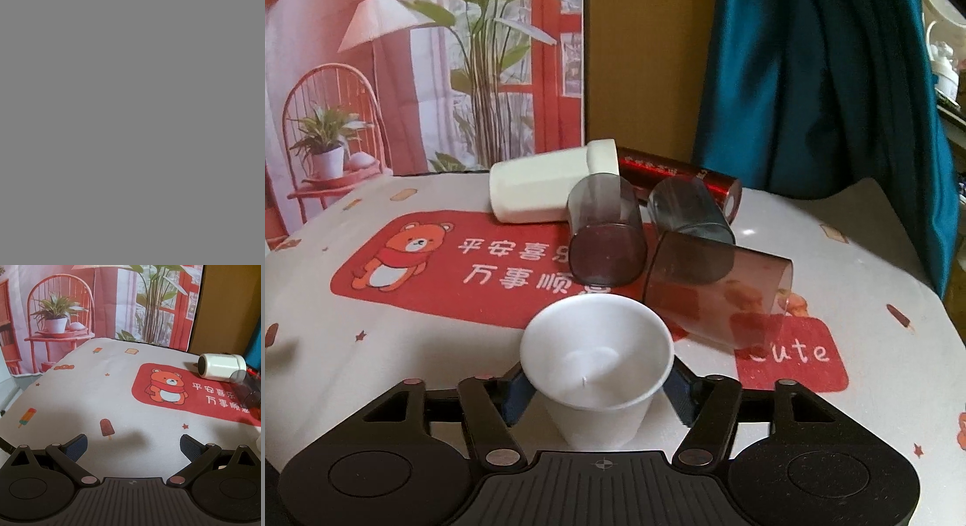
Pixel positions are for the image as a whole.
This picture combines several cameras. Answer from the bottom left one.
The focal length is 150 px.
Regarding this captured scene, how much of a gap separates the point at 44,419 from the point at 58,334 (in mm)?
625

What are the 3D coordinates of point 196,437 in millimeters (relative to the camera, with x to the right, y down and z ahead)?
(113, 72, 232)

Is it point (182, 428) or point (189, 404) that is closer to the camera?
point (182, 428)

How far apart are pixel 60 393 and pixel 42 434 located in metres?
0.10

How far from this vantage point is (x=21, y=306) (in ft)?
1.80

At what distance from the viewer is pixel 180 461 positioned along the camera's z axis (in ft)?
0.65

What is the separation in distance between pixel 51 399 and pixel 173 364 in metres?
0.34

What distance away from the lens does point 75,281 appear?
19.99 inches

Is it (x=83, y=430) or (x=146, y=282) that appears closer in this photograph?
(x=83, y=430)

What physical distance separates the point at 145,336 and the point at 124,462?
64.1 cm

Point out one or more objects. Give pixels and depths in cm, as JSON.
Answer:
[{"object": "patterned tablecloth", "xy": [76, 393], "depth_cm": 29.3}]

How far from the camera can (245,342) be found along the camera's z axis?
1.503ft

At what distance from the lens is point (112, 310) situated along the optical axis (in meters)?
0.62

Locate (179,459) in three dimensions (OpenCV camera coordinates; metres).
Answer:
(0.073, 0.095, 0.200)

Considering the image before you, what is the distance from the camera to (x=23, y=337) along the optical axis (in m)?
0.67

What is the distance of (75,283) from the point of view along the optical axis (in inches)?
20.26

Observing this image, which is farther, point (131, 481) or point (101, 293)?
point (101, 293)

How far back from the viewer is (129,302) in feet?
1.94
